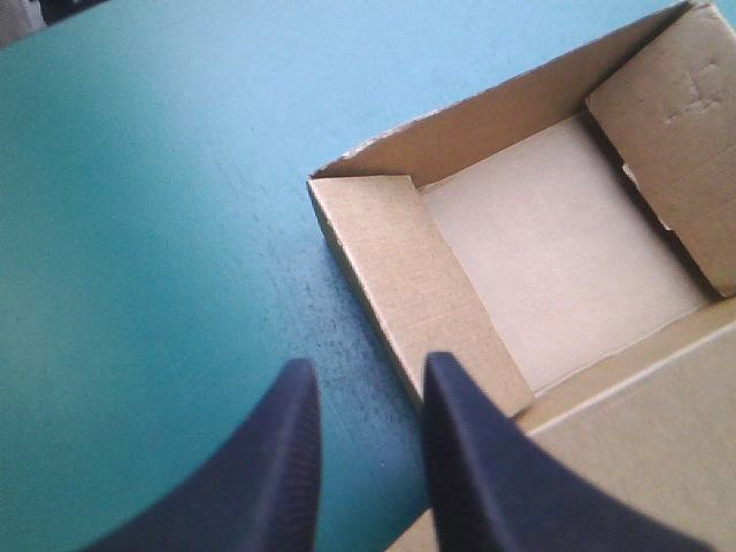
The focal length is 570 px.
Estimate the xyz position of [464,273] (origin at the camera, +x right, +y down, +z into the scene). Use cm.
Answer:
(7.4, 1.9, 42.0)

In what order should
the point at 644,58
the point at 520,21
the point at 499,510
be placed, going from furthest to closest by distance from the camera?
the point at 520,21
the point at 644,58
the point at 499,510

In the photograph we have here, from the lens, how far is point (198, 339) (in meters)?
0.42

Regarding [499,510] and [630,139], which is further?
[630,139]

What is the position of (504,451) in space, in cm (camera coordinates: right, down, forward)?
(1.9, 2.8, 7.9)

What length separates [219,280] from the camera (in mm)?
436

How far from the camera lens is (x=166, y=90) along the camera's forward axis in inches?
19.32

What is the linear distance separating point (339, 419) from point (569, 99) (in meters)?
0.28

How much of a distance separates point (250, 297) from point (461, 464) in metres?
0.36

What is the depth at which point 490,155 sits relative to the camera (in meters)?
0.46

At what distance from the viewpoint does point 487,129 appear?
1.274 ft

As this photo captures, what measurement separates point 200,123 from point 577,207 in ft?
1.03

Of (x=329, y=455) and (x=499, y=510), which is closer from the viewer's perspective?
(x=499, y=510)

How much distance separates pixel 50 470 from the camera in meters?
0.40

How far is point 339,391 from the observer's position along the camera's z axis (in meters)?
0.41

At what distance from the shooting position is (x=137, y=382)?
41.3cm

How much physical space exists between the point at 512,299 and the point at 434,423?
33.8 centimetres

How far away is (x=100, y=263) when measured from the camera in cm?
44.1

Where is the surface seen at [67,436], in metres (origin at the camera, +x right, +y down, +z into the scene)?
(-0.207, 0.132, 0.403)

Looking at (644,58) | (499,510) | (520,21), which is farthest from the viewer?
(520,21)

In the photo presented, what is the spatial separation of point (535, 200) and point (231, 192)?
24.2 cm

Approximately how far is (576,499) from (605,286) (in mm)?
392
